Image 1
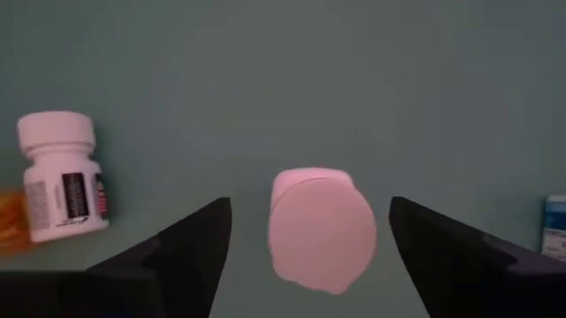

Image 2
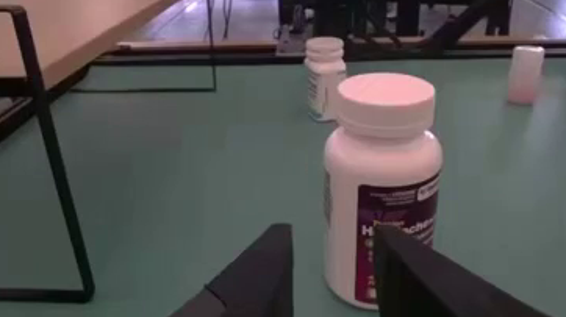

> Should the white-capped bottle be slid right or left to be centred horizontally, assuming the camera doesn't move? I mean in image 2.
left
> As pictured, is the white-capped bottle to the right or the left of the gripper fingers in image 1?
left
